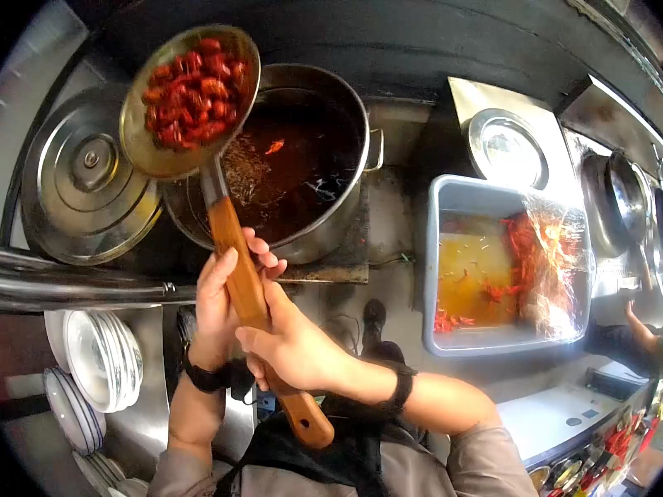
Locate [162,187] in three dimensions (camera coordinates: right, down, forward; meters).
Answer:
(-0.434, -0.153, 0.533)

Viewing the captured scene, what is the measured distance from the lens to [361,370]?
21.0cm

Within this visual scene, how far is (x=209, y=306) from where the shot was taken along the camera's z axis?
255 mm

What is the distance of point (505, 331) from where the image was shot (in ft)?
1.651

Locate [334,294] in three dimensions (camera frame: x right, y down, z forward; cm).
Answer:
(1.6, 25.1, 137.6)

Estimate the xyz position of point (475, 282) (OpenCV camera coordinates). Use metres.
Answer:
(0.372, 0.090, 0.582)

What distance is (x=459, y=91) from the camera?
2.191ft

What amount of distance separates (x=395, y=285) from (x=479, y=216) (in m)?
0.840

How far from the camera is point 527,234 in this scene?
0.544 metres

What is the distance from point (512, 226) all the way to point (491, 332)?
0.983 ft

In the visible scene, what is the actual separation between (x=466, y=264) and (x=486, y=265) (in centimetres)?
7.1

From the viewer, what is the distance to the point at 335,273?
95.8cm

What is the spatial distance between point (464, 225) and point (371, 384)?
1.868 ft

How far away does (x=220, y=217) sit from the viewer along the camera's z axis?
0.282m

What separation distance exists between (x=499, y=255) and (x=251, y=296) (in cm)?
67.4

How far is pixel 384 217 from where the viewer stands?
137.4cm

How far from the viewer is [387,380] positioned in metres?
0.213
